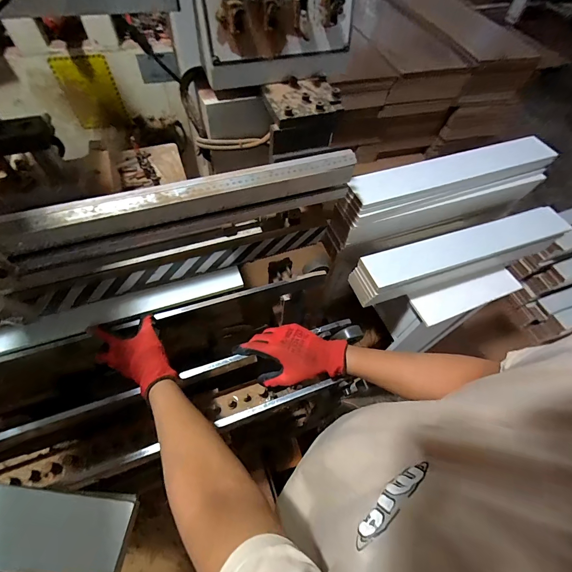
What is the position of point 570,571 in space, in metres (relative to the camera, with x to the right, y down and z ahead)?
(0.111, 0.111, 0.119)

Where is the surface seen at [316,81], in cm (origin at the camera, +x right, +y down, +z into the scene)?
(4.8, -32.7, 48.9)

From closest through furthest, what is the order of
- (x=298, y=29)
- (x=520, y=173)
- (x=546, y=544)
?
(x=546, y=544) < (x=298, y=29) < (x=520, y=173)

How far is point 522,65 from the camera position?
143.9 cm

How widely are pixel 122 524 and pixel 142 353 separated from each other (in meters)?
0.219

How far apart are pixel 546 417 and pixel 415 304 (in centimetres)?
53.6

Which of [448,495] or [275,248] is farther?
[275,248]

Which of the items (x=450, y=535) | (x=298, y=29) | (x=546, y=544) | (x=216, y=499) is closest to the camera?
(x=546, y=544)

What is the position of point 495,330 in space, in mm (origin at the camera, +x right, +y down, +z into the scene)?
(1056, 222, 1543)

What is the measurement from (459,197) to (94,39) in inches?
54.50

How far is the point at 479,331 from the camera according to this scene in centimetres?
157.1

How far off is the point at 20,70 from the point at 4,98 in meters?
0.127

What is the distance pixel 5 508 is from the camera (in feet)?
1.214

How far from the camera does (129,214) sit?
1.415 feet

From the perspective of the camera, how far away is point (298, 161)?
488 millimetres

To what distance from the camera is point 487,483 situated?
6.78 inches

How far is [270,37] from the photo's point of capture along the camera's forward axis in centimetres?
42.7

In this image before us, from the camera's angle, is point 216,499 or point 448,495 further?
point 216,499

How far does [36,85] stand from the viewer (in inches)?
46.28

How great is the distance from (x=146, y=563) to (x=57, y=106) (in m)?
1.660

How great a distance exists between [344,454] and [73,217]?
0.450 metres

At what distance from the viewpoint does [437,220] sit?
0.749m
